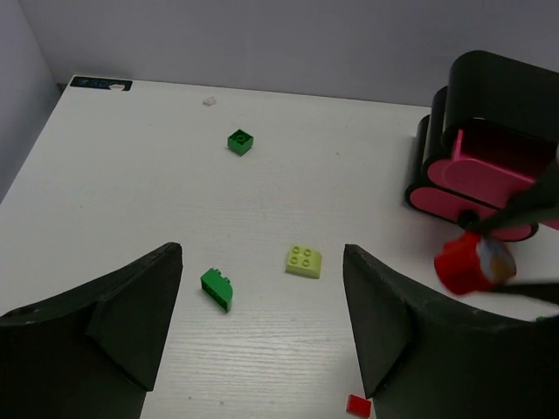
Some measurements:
**Question:** In image coordinates, is the lime-yellow block at (303, 261) located right or left of the pink drawers at (489, 164)?
A) left B) right
**Answer:** A) left

**Question:** Is the lime-yellow block at (303, 261) over 7 cm wide?
A) No B) Yes
**Answer:** A) No

**Question:** In this photo, would you say the lime-yellow block at (303, 261) is down or up from the pink drawers at (489, 164)?
A) up B) down
**Answer:** B) down

